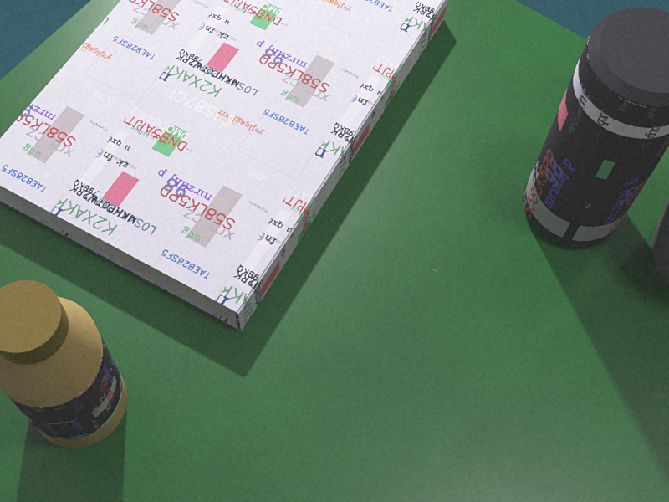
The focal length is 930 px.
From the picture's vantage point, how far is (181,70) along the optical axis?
1.678ft

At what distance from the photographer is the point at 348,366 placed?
0.461 m

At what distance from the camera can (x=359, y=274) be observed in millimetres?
484

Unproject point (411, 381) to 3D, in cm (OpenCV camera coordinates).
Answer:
(3.8, 6.5, 45.9)

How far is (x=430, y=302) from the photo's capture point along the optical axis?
0.479m

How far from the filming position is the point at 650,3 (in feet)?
5.772

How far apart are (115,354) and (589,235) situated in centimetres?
24.8

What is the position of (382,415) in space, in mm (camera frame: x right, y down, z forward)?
(23, 80, 450)

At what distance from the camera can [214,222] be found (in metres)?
0.469

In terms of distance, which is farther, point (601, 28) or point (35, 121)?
point (35, 121)

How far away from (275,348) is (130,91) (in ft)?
0.533

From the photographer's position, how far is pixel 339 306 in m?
0.476

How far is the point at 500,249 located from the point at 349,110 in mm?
111

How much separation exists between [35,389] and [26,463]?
0.082 meters

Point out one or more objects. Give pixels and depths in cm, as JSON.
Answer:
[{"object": "bottle", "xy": [58, 366], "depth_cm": 36.7}, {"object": "can", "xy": [605, 130], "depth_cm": 40.3}]

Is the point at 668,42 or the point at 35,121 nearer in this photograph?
the point at 668,42

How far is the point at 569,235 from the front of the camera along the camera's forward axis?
18.95 inches

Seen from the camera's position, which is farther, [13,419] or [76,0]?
[76,0]
